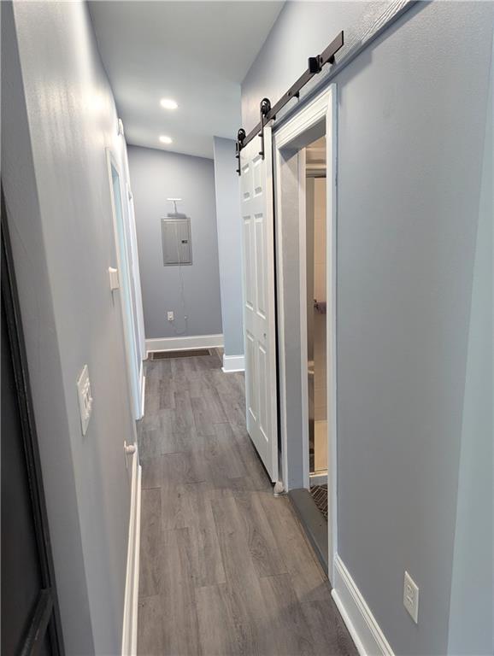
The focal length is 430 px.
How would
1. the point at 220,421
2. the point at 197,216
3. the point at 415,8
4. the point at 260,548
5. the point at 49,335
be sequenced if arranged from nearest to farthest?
the point at 49,335
the point at 415,8
the point at 260,548
the point at 220,421
the point at 197,216

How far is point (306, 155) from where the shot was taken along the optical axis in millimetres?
2488

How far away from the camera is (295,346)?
7.85 ft

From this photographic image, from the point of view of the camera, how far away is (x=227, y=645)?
1.65 meters

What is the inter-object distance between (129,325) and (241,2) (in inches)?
94.3

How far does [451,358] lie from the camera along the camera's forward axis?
100 centimetres

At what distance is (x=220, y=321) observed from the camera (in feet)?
19.9

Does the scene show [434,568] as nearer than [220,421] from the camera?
Yes

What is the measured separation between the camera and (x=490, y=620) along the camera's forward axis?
100 cm

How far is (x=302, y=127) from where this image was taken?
1.82 metres

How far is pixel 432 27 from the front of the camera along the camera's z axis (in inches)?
38.2

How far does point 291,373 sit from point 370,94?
4.91ft

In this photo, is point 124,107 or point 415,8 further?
point 124,107

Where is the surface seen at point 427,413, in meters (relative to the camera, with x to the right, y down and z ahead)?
(0.47, 0.22, 1.11)

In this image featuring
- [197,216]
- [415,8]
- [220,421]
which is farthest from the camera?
[197,216]

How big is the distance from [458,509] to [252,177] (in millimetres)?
2106

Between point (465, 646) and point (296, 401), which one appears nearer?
point (465, 646)

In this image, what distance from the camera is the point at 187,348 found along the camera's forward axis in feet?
19.8

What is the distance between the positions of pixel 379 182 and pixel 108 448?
1.23m

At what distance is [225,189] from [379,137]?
3.66 m

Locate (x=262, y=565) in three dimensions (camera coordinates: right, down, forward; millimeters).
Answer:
(75, 1136, 2035)

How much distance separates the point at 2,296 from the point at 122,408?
4.84 feet

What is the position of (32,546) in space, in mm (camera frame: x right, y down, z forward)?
(-406, 413, 806)
